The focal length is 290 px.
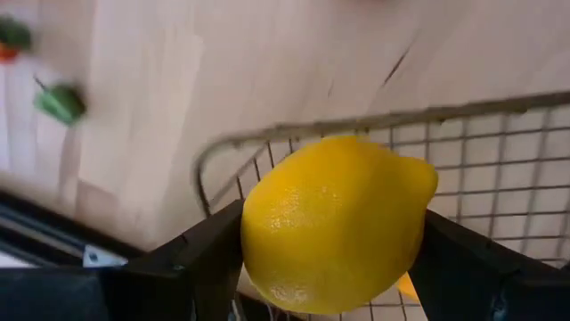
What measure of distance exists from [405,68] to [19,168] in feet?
1.304

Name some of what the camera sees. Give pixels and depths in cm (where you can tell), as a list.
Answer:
- wire basket (499, 143)
- lemon (334, 218): 7.6 cm

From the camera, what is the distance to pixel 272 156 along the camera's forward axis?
10.42 inches

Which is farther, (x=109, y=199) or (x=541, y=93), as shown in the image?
(x=109, y=199)

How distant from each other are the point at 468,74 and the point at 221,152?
214 millimetres

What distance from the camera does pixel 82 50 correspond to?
24.6 centimetres

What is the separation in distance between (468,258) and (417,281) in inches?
0.72

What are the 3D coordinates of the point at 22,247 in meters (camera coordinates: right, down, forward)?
(-0.305, 0.096, 0.329)

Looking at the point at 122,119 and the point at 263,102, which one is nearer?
the point at 263,102

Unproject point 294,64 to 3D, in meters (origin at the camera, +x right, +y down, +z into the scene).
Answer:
(0.005, -0.079, 0.230)

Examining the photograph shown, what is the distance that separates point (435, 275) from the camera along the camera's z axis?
71 millimetres

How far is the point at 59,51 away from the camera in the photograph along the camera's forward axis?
0.249 meters

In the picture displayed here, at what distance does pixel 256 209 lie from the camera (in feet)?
0.278

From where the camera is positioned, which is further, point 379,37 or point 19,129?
point 19,129

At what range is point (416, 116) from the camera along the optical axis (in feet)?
0.771

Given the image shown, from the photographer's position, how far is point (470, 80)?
0.720ft

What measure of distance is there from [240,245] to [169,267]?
3.8cm

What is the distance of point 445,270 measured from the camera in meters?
0.067
